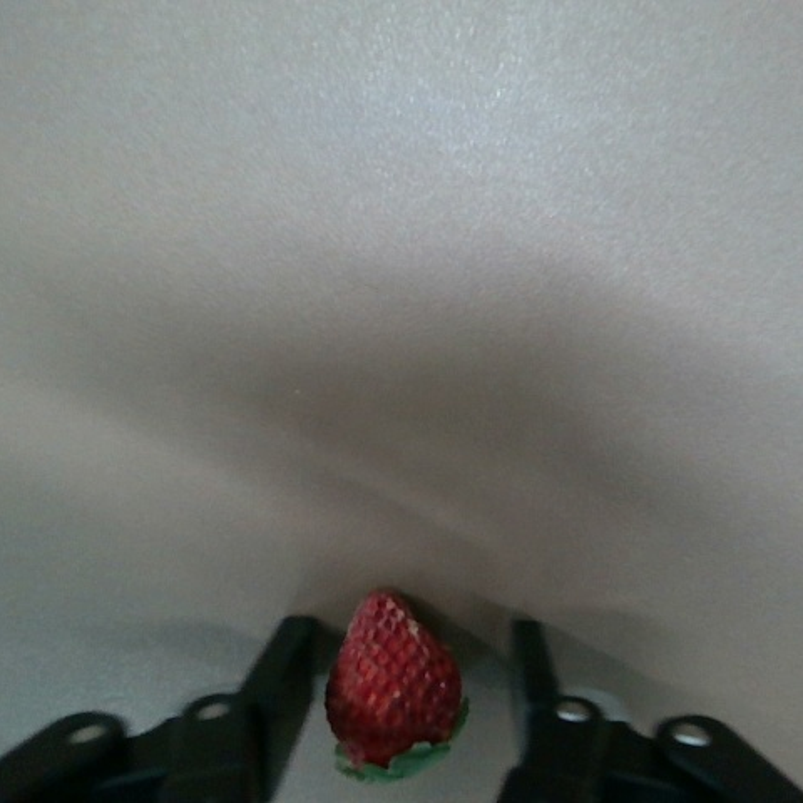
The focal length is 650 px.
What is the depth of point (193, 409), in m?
0.136
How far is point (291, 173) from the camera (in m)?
0.123
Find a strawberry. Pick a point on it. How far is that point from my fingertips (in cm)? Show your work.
Where the fingertips would meet: pixel (409, 653), depth ≈ 16.4 cm
Strawberry: pixel (395, 690), depth ≈ 12.7 cm
Ahead = object depth − fingertip depth = 12.7 − 16.4 = -3.7 cm
Right of the fingertips ≈ 0.0 cm
Down from the fingertips ≈ -0.7 cm
Straight-line distance = √(ahead² + right² + down²) = √((-3.7)² + 0.0² + (-0.7)²) = 3.8 cm
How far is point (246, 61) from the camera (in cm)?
11.8
